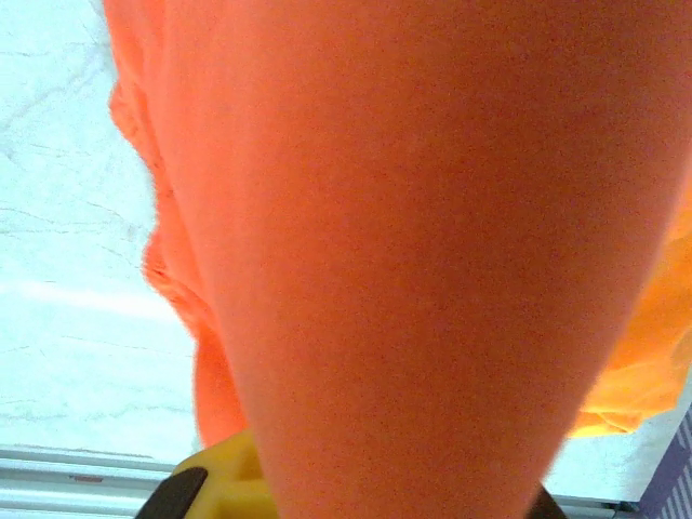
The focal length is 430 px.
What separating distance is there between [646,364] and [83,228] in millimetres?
365

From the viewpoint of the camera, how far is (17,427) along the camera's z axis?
297 millimetres

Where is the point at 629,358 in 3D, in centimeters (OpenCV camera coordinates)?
(18.3, 6.2, 26.7)

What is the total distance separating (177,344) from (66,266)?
85 millimetres

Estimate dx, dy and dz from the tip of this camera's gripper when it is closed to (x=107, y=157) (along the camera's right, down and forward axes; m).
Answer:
(-0.139, -0.096, 0.156)

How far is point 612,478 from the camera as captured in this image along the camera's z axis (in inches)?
14.91

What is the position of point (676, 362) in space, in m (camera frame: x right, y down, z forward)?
(0.227, 0.069, 0.285)

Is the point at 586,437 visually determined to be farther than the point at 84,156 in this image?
Yes

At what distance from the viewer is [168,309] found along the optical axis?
283 millimetres

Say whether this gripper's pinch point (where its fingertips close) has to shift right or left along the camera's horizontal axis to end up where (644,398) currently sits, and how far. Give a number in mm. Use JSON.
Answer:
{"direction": "right", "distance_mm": 207}

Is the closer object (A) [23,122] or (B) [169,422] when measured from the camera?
(A) [23,122]

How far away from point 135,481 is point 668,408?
399 millimetres

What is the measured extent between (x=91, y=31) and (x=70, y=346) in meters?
0.195

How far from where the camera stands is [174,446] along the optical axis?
0.316 meters

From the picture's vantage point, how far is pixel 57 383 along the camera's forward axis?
290mm

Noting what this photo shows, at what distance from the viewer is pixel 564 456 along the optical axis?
365mm

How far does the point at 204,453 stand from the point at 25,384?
11.73 inches

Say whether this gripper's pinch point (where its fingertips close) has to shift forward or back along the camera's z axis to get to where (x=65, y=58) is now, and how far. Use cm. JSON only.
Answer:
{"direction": "forward", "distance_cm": 13.8}

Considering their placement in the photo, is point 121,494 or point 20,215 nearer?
point 20,215

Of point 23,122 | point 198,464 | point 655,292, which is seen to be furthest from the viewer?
point 655,292

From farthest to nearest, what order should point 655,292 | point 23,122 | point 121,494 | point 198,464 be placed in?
point 121,494 > point 655,292 > point 23,122 > point 198,464

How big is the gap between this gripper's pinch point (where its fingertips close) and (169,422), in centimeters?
26.4

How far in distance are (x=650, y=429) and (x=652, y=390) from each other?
0.113m

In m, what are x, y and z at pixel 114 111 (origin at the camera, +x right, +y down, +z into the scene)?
(-0.130, -0.086, 0.242)

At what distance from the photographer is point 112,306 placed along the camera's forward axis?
0.278 meters

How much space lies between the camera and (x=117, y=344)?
286mm

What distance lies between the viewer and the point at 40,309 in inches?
10.74
